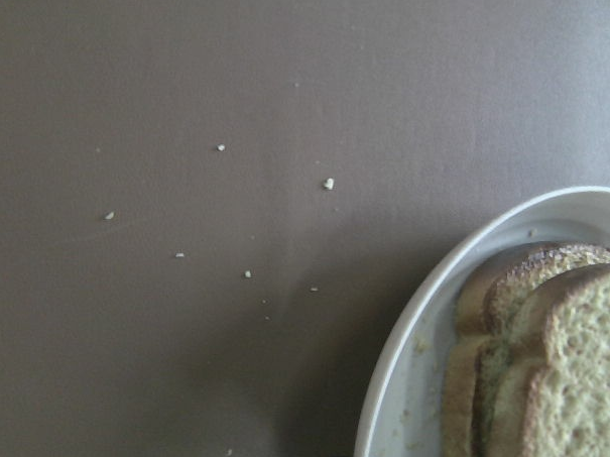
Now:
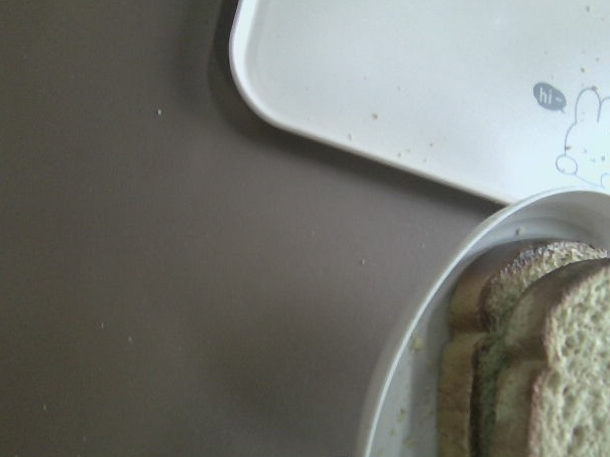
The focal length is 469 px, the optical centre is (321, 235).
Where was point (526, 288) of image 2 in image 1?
moved
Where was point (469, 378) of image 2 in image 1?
moved
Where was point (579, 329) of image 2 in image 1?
moved
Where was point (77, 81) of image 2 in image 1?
out of view
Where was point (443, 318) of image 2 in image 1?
moved
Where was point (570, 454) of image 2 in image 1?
moved
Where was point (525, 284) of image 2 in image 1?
moved
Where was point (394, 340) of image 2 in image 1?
moved
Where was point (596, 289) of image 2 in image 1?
moved
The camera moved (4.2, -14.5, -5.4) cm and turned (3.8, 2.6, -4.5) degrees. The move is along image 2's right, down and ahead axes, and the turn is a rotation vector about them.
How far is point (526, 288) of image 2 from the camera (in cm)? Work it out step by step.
In image 1: it moved, so can't triangulate
Depth by eye: about 15.9 cm
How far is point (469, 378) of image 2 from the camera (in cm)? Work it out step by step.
In image 1: it moved, so can't triangulate
Depth by eye: about 15.4 cm
